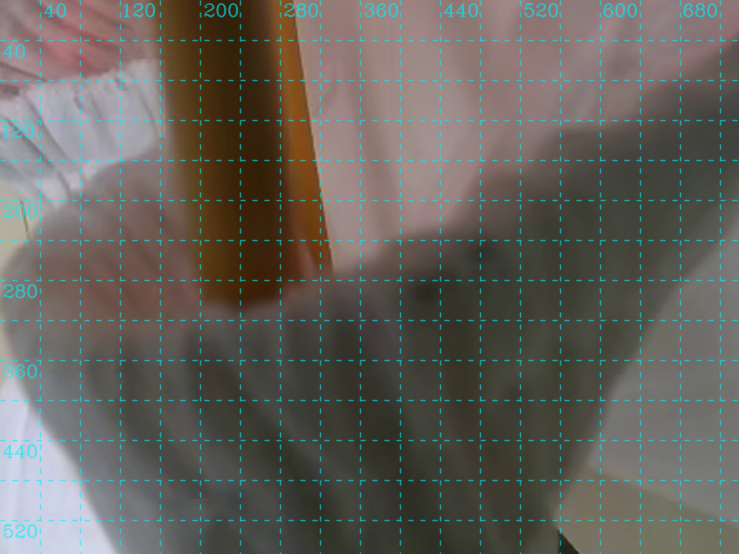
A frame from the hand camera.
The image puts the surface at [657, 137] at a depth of 4.1 inches.
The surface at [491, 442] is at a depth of 2.7 inches.
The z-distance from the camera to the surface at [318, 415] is 2.4 inches.
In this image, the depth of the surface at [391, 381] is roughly 2.5 inches.
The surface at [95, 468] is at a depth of 2.8 inches.
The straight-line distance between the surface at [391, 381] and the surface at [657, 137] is 2.3 inches.
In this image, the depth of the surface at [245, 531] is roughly 2.4 inches.
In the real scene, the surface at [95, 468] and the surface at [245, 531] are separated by 0.7 inches, point to point.
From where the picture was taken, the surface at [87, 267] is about 3.2 inches away.
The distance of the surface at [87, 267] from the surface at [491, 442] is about 1.8 inches.
